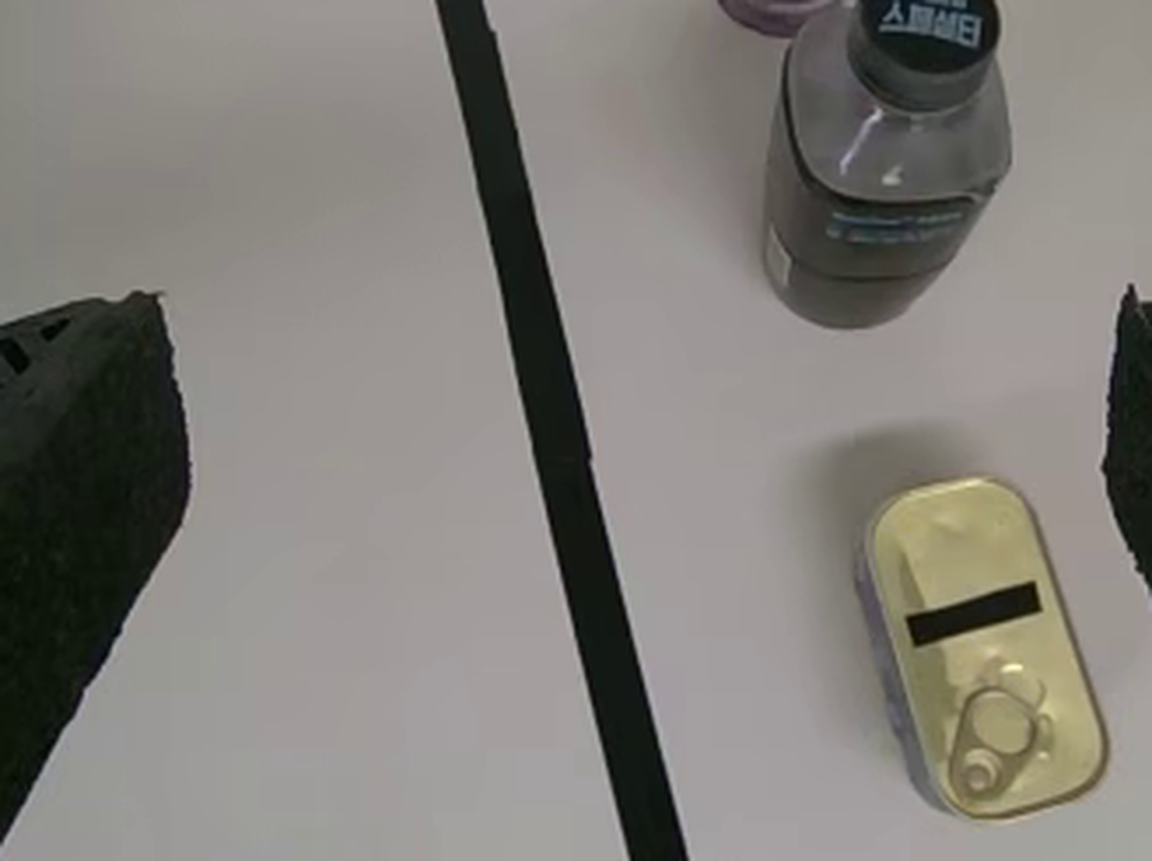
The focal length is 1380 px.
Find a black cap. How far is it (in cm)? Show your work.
Position in the image: (926, 19)
Edge pixels: (856, 17), (992, 51)
Size in pixels = sqrt((992 - 856)^2 + (51 - 17)^2) = 140 px
True size: about 3.7 cm
Depth = focal length * true size / size in pixels = 1380 * 3.7 / 140 = 36.5 cm
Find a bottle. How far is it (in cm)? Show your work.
Position in the image: (887, 159)
Edge pixels: (773, 138), (1011, 149)
Size in pixels = sqrt((1011 - 773)^2 + (149 - 138)^2) = 238 px
True size: about 7.0 cm
Depth = focal length * true size / size in pixels = 1380 * 7.0 / 238 = 40.6 cm
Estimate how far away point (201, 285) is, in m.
0.495
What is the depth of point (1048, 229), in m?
0.529
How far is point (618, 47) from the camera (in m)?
0.547
